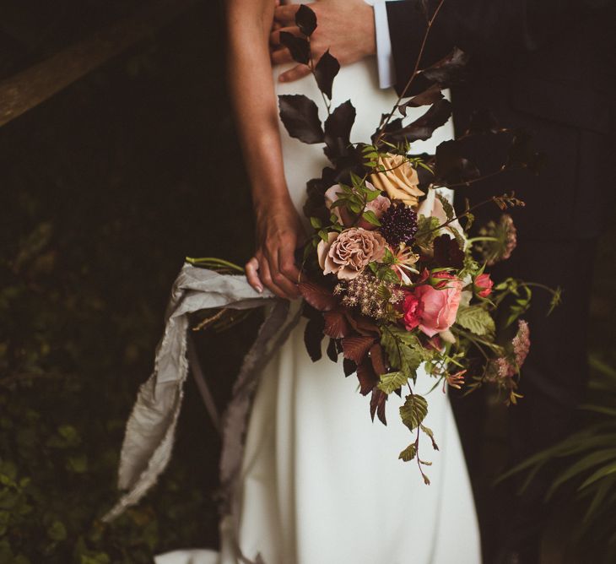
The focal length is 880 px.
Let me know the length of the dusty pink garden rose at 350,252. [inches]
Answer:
3.1 in
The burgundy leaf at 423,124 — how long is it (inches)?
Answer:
3.3 in
